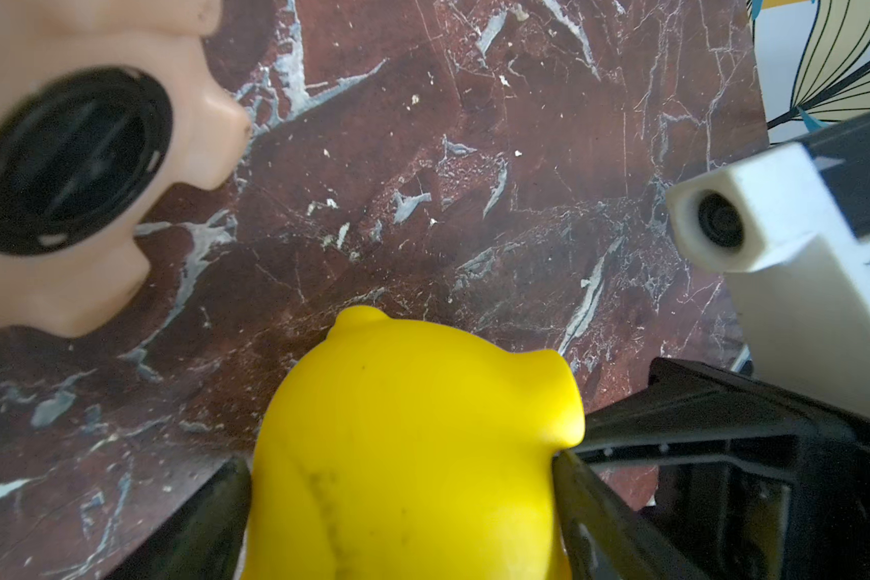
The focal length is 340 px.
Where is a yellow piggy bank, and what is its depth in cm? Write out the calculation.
Position in the image: (416, 426)
Edges: (258, 438), (550, 466)
Apparent span = √((550 - 258)² + (466 - 438)²) = 293 px
True span ≈ 7.7 cm
Depth = focal length · true span / apparent span = 340 · 7.7 / 293 = 8.9 cm
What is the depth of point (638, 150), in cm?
27.2
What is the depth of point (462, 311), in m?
0.196
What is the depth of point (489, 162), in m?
0.202
